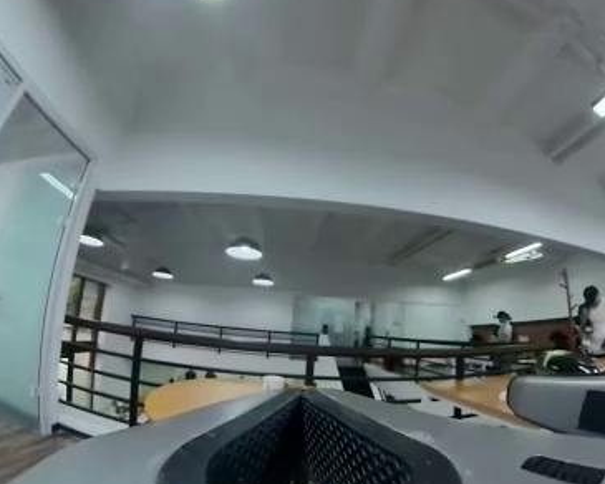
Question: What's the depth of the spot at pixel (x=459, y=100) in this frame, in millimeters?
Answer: about 2536 mm

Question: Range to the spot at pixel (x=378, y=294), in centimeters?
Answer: about 674 cm

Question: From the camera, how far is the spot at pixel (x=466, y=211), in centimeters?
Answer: about 208 cm

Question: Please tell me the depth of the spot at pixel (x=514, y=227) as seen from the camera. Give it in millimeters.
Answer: about 2078 mm

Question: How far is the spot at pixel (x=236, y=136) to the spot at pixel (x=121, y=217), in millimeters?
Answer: about 4291 mm

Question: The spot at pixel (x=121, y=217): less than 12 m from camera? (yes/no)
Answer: yes

